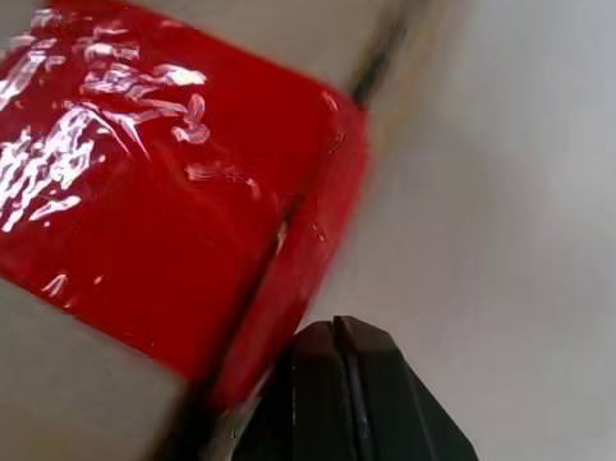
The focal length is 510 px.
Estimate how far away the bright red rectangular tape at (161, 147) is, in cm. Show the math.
Actual size ≈ 4.4 cm
Edge pixels: (67, 311), (223, 42)
Size in pixels = √((223 − 67)² + (311 − 42)²) = 311 px
Depth = focal length × actual size ÷ size in pixels = 510 × 4.4 ÷ 311 = 7.2 cm
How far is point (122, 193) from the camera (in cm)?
6.7
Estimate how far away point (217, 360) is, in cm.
6.3
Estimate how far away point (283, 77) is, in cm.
7.0
